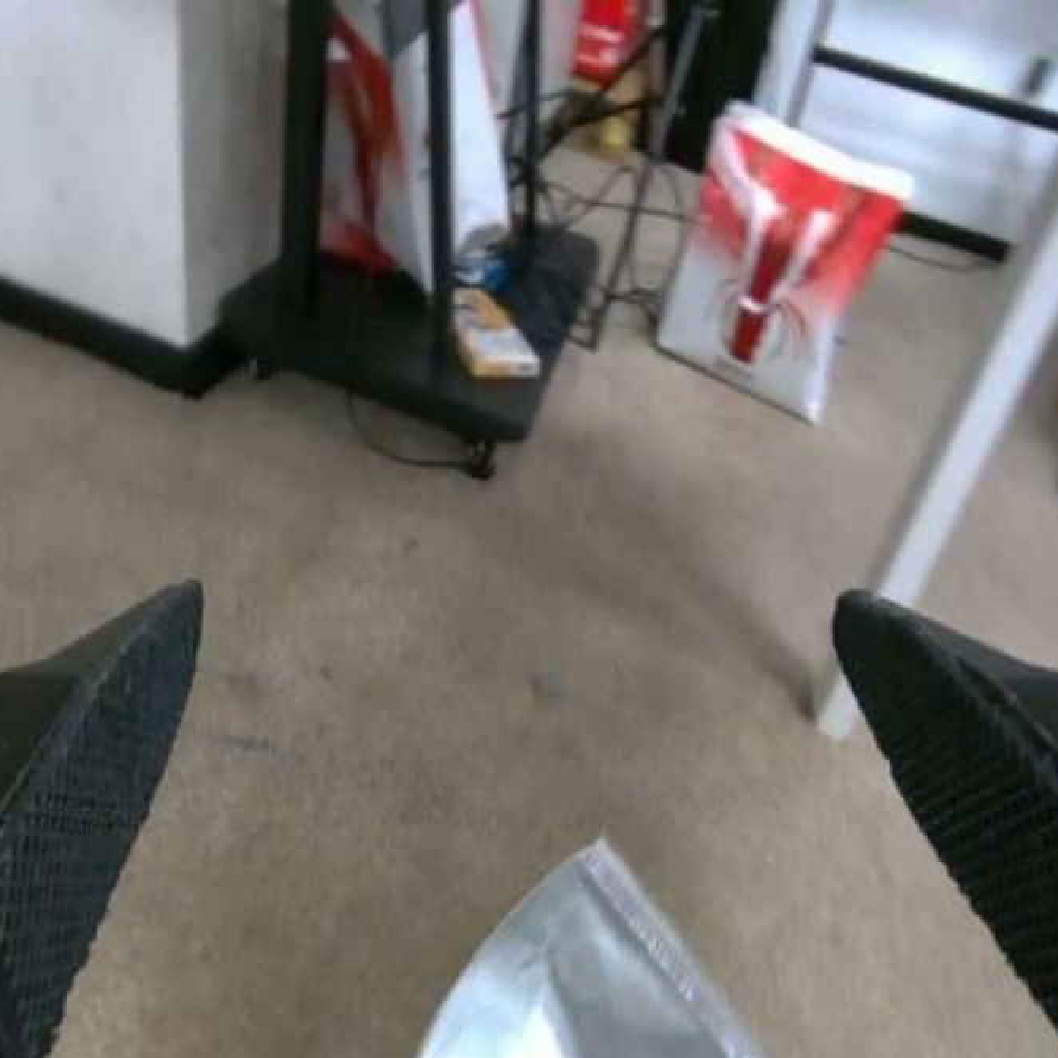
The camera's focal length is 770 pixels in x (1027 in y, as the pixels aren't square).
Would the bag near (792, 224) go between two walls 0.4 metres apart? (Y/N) Y
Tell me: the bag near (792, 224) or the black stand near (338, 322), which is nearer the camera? the black stand
